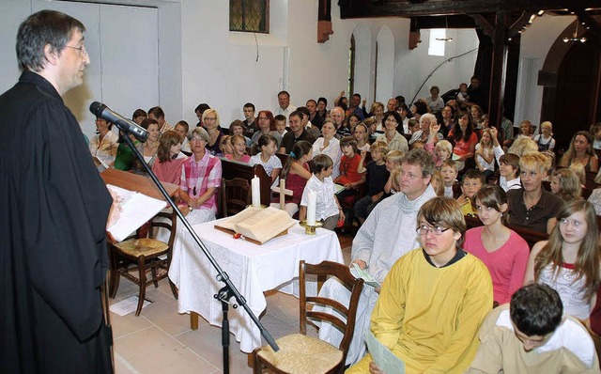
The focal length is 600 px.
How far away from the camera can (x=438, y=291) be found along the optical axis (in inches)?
109

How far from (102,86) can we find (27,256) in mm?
8253

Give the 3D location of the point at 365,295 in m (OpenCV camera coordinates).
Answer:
(0.40, 0.66, 3.68)

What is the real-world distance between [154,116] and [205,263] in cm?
469

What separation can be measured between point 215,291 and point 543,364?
2.28 m

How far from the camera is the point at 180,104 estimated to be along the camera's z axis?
388 inches

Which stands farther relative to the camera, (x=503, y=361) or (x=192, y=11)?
(x=192, y=11)

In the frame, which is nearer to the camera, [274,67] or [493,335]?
[493,335]

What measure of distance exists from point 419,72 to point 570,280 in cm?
1289

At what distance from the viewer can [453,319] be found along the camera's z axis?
2754mm

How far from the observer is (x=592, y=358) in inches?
96.7

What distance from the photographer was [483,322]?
263 cm

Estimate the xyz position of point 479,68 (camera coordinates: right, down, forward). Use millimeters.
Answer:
(4467, -2966, 15094)

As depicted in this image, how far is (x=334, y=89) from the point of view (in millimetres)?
12711

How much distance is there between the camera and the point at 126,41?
9.51 m

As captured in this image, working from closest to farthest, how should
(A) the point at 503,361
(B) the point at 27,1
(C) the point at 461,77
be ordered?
(A) the point at 503,361
(B) the point at 27,1
(C) the point at 461,77

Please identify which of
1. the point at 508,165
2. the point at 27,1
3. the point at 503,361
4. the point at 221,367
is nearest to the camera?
the point at 503,361

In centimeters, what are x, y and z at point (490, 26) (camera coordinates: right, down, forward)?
(324, -273, 1030)

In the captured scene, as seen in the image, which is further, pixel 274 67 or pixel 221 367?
pixel 274 67

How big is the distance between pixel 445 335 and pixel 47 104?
198 centimetres

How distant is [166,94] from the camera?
1004 centimetres

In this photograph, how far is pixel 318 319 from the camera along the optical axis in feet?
11.7

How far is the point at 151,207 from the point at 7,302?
0.61 meters
